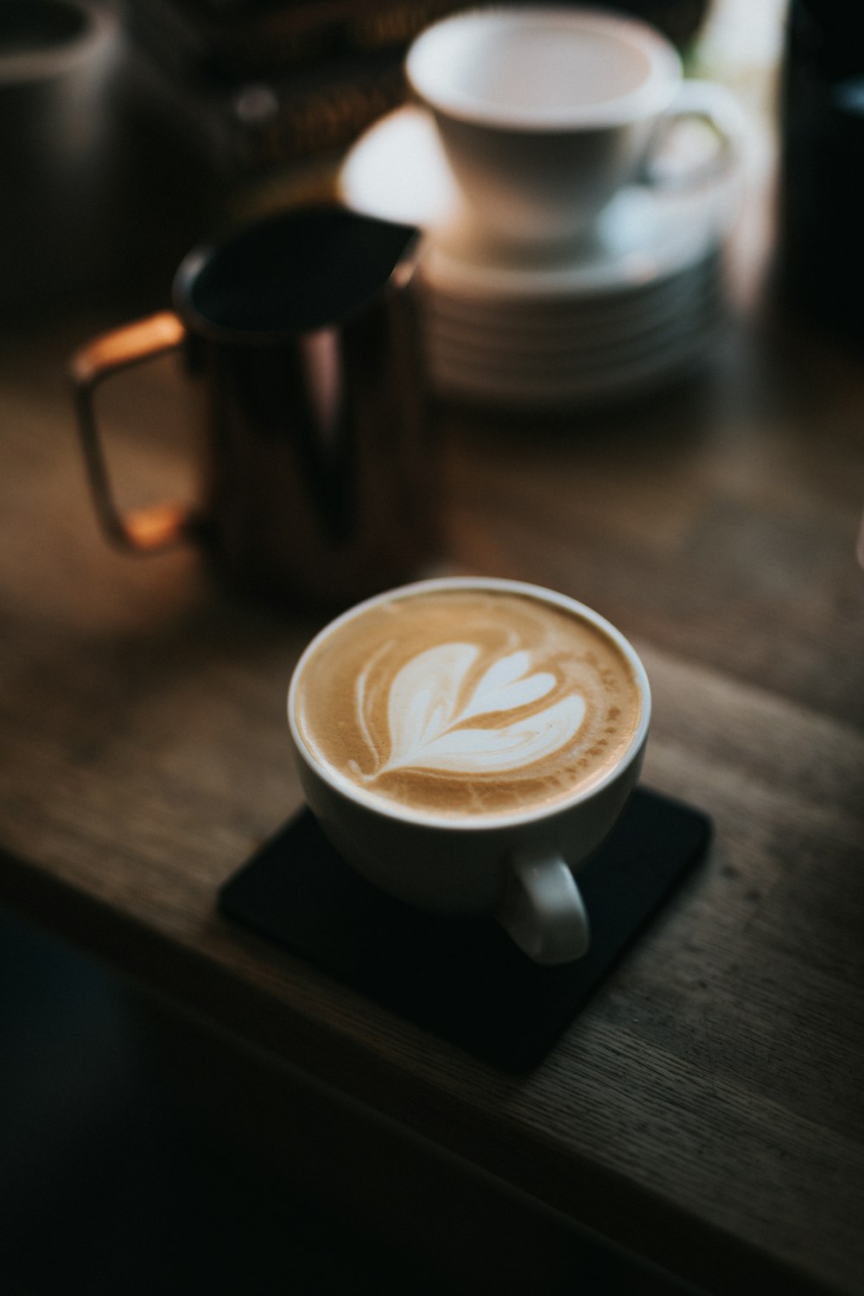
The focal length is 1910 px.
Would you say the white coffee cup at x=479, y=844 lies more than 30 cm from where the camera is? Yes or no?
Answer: Yes
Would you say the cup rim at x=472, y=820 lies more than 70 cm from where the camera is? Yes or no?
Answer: No
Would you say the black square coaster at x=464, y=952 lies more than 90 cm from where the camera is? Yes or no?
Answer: No
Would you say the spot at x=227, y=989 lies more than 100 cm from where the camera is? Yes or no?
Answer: No
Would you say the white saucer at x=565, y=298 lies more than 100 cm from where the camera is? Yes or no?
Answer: No
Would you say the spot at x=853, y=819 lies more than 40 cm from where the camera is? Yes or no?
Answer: Yes
